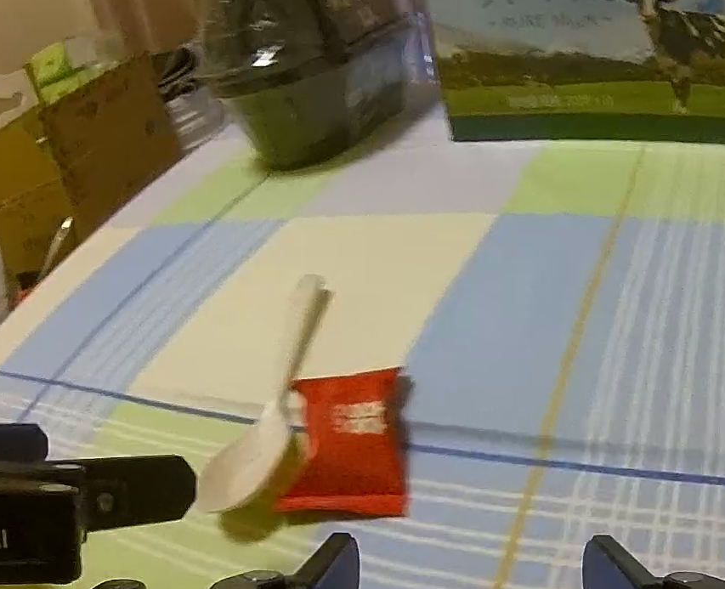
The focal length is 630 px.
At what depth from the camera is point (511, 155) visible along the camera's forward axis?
43.0 cm

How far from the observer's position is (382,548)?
0.197 m

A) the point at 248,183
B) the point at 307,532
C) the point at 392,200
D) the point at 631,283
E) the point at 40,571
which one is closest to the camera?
the point at 40,571

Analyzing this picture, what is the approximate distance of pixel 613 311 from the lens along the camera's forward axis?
26.5 cm

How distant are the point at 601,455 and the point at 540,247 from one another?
14.4 centimetres

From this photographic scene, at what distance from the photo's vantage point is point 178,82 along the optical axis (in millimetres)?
1382

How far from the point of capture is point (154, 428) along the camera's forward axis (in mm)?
286

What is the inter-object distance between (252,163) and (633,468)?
44.0 cm

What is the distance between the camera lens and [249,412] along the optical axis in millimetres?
276

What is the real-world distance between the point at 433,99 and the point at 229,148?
7.92 inches

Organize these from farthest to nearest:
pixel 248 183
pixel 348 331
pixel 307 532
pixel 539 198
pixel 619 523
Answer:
1. pixel 248 183
2. pixel 539 198
3. pixel 348 331
4. pixel 307 532
5. pixel 619 523

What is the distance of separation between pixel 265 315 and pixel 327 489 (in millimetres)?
138

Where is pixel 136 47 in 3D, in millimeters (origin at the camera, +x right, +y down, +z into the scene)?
(-703, -763, 1758)

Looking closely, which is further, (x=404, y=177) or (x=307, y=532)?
(x=404, y=177)

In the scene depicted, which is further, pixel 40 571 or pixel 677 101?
pixel 677 101

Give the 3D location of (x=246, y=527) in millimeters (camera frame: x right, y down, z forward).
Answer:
(-45, 84, 222)

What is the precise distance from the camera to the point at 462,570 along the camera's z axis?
0.597ft

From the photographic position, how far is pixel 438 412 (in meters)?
0.243

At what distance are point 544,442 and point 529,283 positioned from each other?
4.01 inches

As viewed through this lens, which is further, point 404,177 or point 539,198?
point 404,177

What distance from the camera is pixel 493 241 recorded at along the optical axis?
13.30 inches

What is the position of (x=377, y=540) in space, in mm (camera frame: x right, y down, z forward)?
(4, 81, 201)

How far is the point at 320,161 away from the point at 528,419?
33.3 centimetres
